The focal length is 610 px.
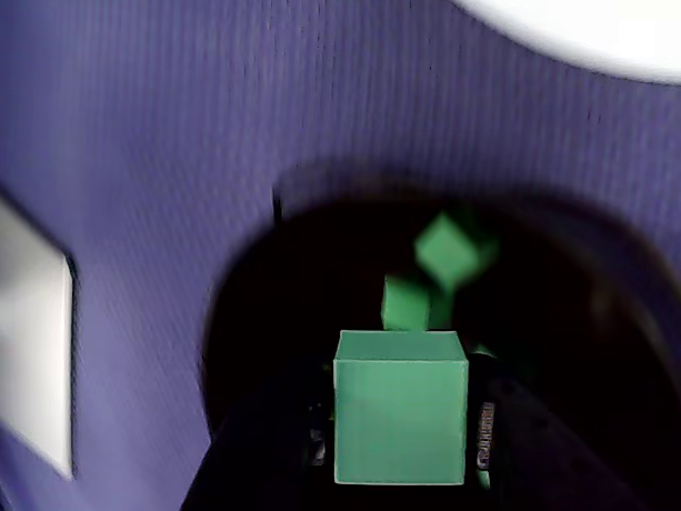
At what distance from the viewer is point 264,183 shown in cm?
26.6

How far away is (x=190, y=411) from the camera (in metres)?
0.334

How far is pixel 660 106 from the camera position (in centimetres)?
18.2

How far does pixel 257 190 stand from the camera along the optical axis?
26.9 centimetres

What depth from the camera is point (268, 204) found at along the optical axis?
268 millimetres

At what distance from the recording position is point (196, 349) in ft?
1.041

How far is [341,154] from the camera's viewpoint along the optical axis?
246mm

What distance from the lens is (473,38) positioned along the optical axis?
0.206 metres

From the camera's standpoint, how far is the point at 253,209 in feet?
0.897
